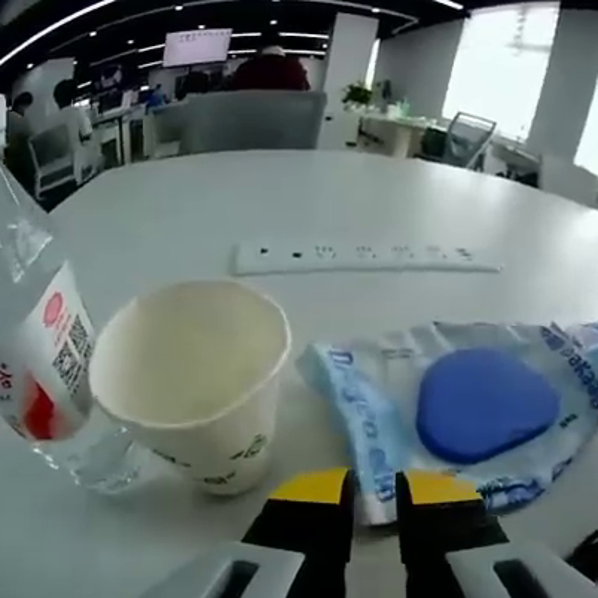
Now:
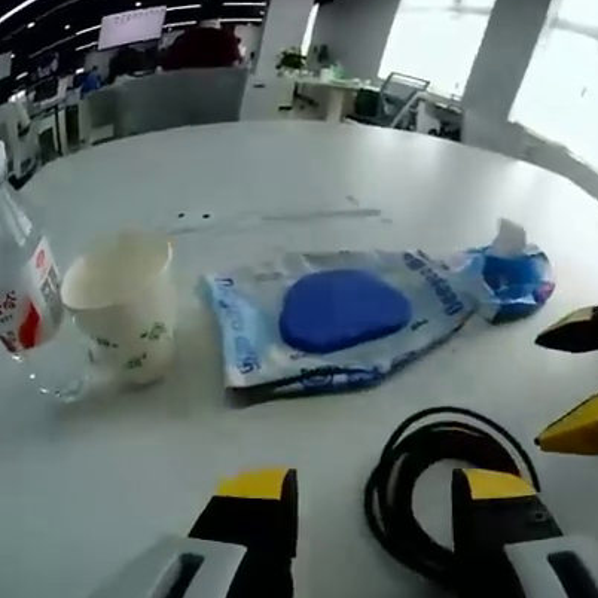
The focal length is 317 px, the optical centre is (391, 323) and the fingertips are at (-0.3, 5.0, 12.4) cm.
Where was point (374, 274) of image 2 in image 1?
[514, 355]
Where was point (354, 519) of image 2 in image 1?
out of view
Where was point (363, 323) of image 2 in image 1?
[515, 423]
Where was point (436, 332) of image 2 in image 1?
[586, 430]
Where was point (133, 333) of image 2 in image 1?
[219, 454]
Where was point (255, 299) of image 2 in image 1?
[383, 386]
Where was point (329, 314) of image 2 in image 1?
[478, 412]
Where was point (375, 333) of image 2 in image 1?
[527, 435]
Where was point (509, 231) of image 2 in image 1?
out of view
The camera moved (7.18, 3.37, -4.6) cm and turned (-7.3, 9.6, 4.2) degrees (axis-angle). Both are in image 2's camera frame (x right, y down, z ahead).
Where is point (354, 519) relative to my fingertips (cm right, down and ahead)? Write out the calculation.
Same point in image 1: out of view, so can't triangulate
Depth ≈ 15.5 cm
Right of the camera ≈ -2.1 cm
Down from the camera ≈ 11.2 cm
Offset = (right, down, depth) - fingertips = (-2.1, 11.2, 15.5) - (-0.3, 5.0, 12.4) = (-1.8, 6.2, 3.1) cm
Is that point where the fingertips would close? no
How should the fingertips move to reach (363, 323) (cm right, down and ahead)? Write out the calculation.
Same point in image 1: (515, 423)
Lens distortion: too large to triangulate
Depth ≈ 24.2 cm
Right of the camera = (x - centre x) * depth / focal length = (363 - 391) * 24.2 / 317 = -2.1 cm
Down from the camera = (y - centre y) * depth / focal length = (323 - 323) * 24.2 / 317 = 0.0 cm
Offset = (right, down, depth) - fingertips = (-2.1, 0.0, 24.2) - (-0.3, 5.0, 12.4) = (-1.8, -5.0, 11.8) cm
Is that point where the fingertips would close? no
